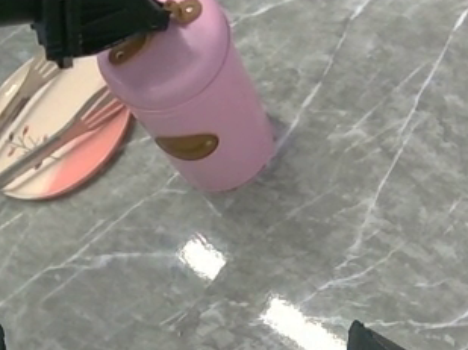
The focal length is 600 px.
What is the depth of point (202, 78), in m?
0.46
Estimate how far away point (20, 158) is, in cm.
65.8
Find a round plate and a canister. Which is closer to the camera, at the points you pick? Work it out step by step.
Round plate: at (68, 168), depth: about 66.6 cm
Canister: at (184, 82), depth: about 45.3 cm
Comparison: 45.3 < 66.6
Closer: canister
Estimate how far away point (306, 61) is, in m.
0.61
